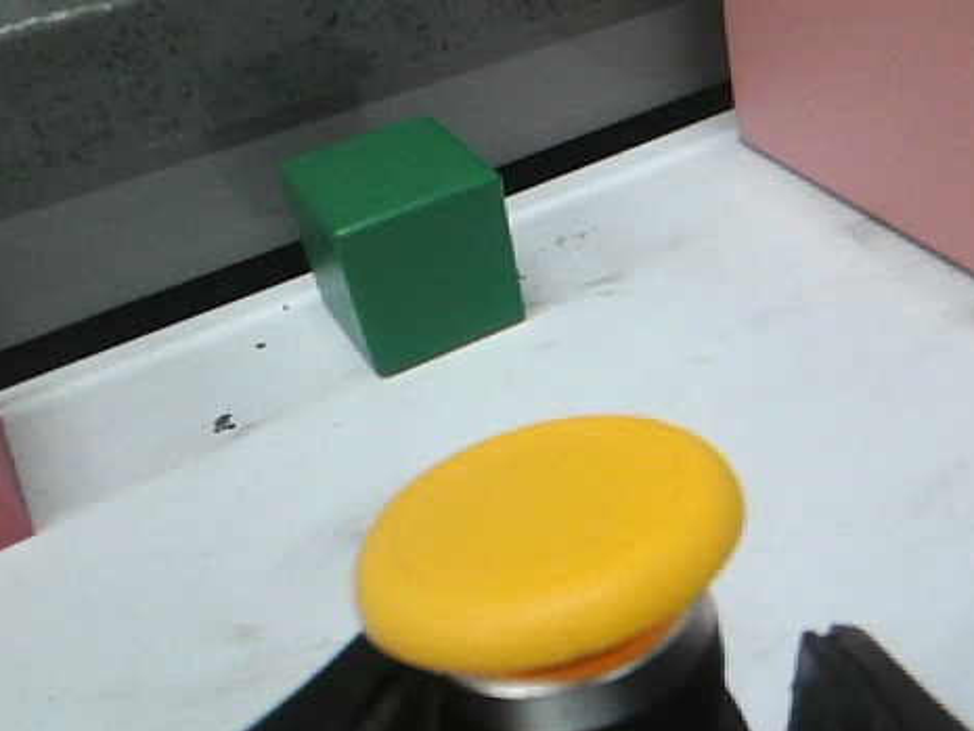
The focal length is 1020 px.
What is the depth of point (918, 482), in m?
0.252
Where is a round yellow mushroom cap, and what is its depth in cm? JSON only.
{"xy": [543, 549], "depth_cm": 9.9}
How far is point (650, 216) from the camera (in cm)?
35.6
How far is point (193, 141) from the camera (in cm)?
30.2
